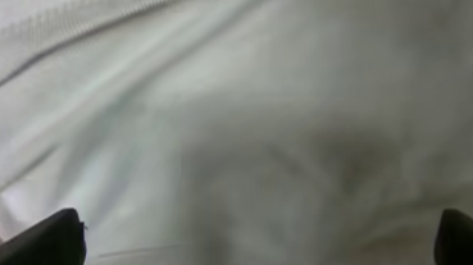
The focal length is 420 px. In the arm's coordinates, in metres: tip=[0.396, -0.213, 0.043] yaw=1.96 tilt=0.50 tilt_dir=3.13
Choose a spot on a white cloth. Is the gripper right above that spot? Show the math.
White cloth: at (349, 48)
Going straight down, the gripper lands at: (228, 177)
Offset right in the image ≈ 0.045 m
Offset up in the image ≈ 0.047 m
Image right, in the arm's axes = (cos(yaw), sin(yaw)) = (cos(1.96), sin(1.96)) = (-0.379, 0.925)
Image up, in the arm's axes = (-sin(yaw), cos(yaw)) = (-0.925, -0.379)
Move = offset right · image right + offset up · image up = 0.045 · (-0.379, 0.925) + 0.047 · (-0.925, -0.379) = (-0.061, 0.024) m
Goal = tip + move = (0.396, -0.213) + (-0.061, 0.024) = (0.335, -0.189) m
Length of the move = √((-0.061)² + 0.024²) = 0.066 m
Lined up (within 0.02 m)? 0.066 ≥ 0.02, so no
